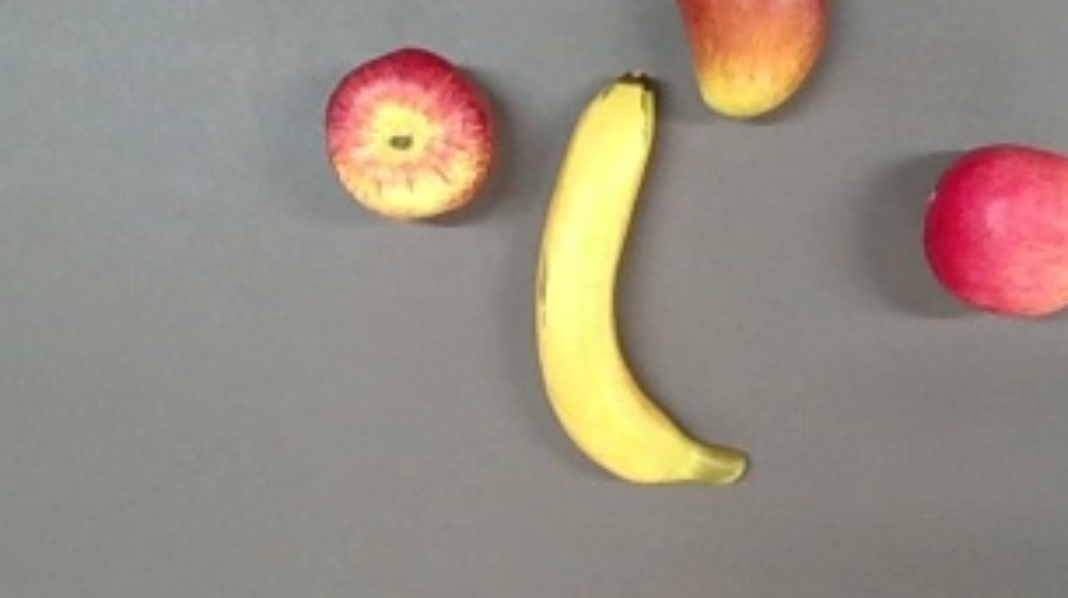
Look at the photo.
Which side of the yellow banana, right or left in the image, would need padding to protect it from a sideways knock against the apple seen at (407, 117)? Answer in JSON.

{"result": "left"}

If I put my fingers on the left side of the yellow banana, from the camera's view, are they between the yellow banana and the apple? Answer in JSON.

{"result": "yes"}

